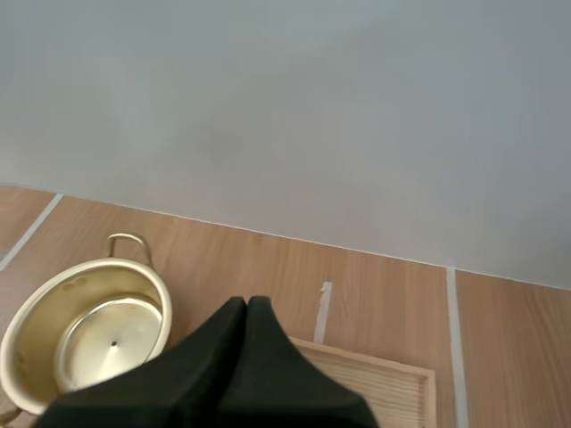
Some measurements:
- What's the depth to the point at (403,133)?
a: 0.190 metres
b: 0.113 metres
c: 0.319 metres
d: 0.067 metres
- c
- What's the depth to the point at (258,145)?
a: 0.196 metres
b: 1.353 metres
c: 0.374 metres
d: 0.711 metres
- c
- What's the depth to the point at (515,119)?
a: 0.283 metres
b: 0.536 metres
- a
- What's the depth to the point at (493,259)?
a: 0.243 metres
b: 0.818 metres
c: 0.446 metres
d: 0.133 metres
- c
